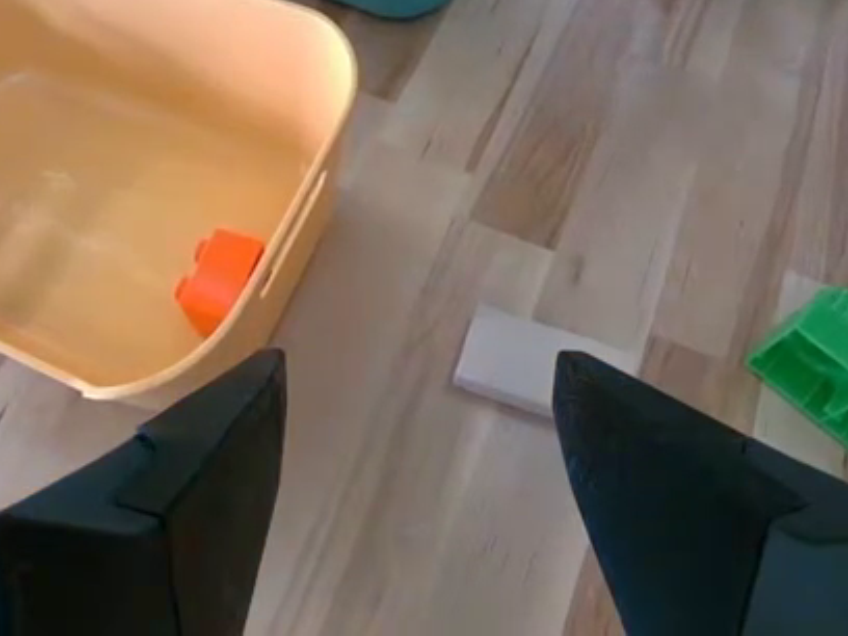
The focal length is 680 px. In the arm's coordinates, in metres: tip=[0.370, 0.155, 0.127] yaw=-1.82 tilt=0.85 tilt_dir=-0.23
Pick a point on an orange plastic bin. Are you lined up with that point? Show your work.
Orange plastic bin: at (77, 109)
Going straight down, the gripper lands at: (412, 515)
Offset right in the picture ≈ -0.147 m
Offset up in the picture ≈ 0.174 m
Picture right, in the arm's axes = (cos(yaw), sin(yaw)) = (cos(-1.82), sin(-1.82)) = (-0.247, -0.969)
Picture up, in the arm's axes = (-sin(yaw), cos(yaw)) = (0.969, -0.247)
Move = offset right · picture right + offset up · picture up = -0.147 · (-0.247, -0.969) + 0.174 · (0.969, -0.247) = (0.205, 0.099) m
New position = tip + move = (0.370, 0.155) + (0.205, 0.099) = (0.575, 0.254) m
Distance to move = √(0.205² + 0.099²) = 0.228 m
Lined up (within 0.02 m)? 0.228 ≥ 0.02, so no
